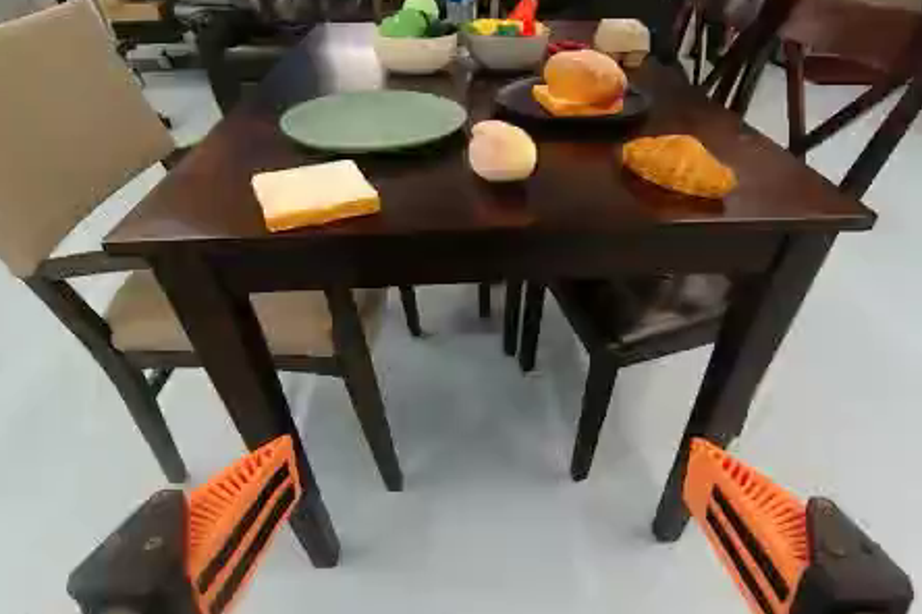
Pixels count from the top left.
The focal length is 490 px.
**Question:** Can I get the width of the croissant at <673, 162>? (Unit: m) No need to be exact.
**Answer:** 0.06 metres

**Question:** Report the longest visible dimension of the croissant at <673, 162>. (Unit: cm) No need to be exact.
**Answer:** 13 centimetres

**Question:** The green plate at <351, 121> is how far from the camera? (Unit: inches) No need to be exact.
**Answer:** 28 inches

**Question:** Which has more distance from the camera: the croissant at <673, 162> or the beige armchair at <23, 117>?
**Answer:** the beige armchair

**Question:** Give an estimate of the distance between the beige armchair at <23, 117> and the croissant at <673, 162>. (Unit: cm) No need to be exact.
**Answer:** 91 centimetres

